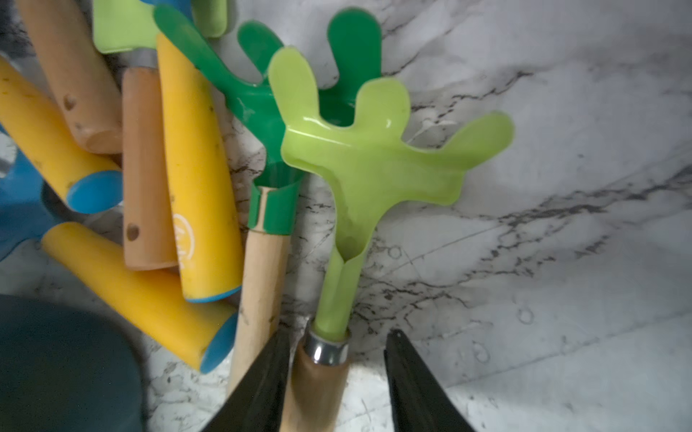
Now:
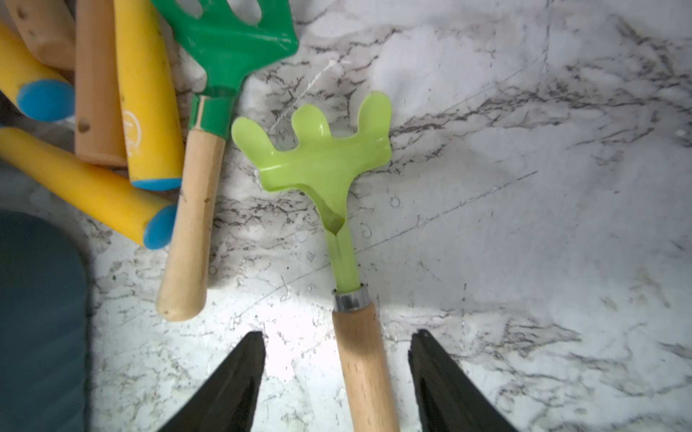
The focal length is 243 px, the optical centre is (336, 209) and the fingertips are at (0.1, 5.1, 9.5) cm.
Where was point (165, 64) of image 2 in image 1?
[219, 146]
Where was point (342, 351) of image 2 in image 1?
out of view
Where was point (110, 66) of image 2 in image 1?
[158, 156]
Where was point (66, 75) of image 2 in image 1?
[115, 159]
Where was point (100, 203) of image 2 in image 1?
[152, 321]
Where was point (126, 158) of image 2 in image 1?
[179, 269]
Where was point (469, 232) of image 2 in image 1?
[653, 368]
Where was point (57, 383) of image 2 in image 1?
out of view
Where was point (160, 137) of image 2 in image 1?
[215, 242]
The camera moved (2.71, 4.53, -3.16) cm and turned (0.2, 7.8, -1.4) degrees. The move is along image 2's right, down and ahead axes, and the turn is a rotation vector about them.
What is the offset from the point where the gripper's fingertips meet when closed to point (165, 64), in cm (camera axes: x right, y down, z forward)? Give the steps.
Match in image 1: (219, 146)
Lens distortion: small, but non-square pixels can throw off triangulation
Estimated depth ≈ 12.7 cm
Right of the camera ≈ -8.9 cm
Down from the camera ≈ -7.1 cm
From the fingertips = (right, down, depth) - fingertips = (-8.9, -7.1, 12.7) - (0.1, 5.1, 9.5) = (-9.0, -12.2, 3.2) cm
Is that point where the fingertips would close? no
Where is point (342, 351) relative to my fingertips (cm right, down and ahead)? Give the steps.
Match in image 1: out of view, so can't triangulate
Estimated depth ≈ 12.4 cm
Right of the camera ≈ 0.3 cm
Down from the camera ≈ 6.8 cm
From the fingertips = (right, down, depth) - fingertips = (0.3, 6.8, 12.4) - (0.1, 5.1, 9.5) = (0.2, 1.7, 2.9) cm
Is that point where the fingertips would close? no
